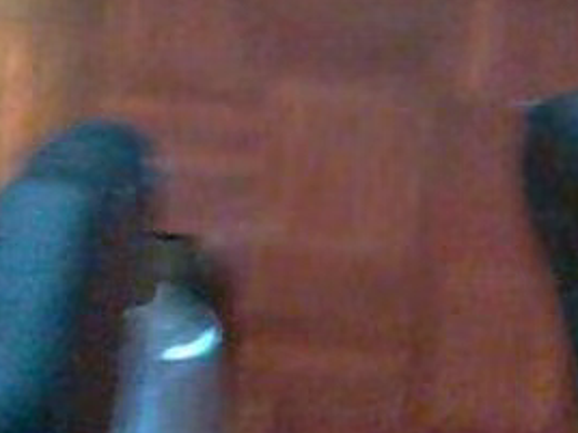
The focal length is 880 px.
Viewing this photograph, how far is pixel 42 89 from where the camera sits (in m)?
0.66

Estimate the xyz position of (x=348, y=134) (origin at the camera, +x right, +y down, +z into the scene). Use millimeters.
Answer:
(46, -63, 676)

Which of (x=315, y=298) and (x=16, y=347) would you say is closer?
(x=16, y=347)

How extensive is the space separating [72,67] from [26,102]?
44 millimetres

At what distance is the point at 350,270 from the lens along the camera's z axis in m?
0.69

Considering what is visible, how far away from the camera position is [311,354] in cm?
69.6

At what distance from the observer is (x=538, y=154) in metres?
0.10

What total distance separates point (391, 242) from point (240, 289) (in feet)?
0.41

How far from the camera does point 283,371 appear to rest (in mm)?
699

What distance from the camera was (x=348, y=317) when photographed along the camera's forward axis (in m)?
0.70

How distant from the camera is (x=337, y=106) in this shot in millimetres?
674

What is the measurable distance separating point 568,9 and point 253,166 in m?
0.28

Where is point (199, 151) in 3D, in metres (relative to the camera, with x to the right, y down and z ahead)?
(-0.069, -0.049, 0.673)

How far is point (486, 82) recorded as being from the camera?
2.254 ft

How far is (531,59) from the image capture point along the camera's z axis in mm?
690

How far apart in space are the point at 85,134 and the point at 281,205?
59.6cm

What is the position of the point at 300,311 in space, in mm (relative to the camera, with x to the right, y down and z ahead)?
(9, 76, 694)

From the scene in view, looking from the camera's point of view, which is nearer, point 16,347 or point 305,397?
point 16,347

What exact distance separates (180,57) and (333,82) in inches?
4.69

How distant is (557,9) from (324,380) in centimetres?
35.0
